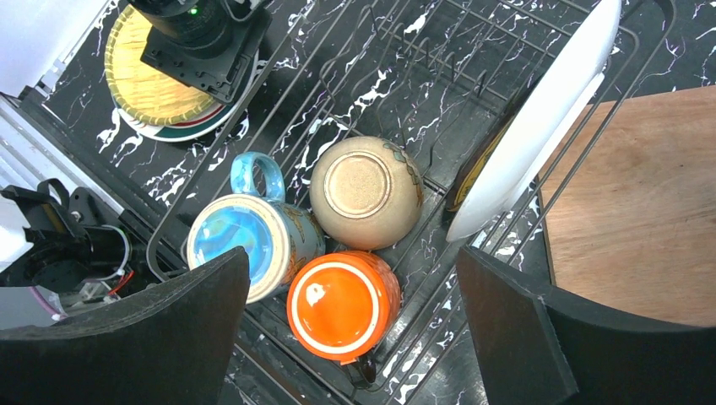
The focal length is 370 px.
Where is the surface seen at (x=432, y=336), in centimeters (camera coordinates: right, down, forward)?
(7.5, 13.1, 36.9)

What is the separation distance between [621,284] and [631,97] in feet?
0.611

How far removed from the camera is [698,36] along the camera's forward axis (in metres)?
0.357

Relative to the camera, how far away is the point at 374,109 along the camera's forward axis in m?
0.410

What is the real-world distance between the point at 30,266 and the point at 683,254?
58.1 cm

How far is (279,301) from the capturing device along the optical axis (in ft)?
1.331

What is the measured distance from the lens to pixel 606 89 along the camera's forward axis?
0.364 m

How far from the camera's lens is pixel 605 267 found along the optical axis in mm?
338

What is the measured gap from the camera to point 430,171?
39.1 centimetres

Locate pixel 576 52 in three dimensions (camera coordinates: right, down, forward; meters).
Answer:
(0.109, -0.077, 0.182)

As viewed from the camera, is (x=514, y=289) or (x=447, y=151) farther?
(x=447, y=151)

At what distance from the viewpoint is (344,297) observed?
0.927ft

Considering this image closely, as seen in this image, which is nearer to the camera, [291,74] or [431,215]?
[431,215]

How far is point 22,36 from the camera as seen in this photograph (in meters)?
0.511

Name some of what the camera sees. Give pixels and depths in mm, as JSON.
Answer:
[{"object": "rack", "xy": [355, 51], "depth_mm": 422}]

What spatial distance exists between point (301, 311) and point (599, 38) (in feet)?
0.851

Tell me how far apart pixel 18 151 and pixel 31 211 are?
0.264 m

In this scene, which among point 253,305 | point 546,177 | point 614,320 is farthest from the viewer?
point 253,305
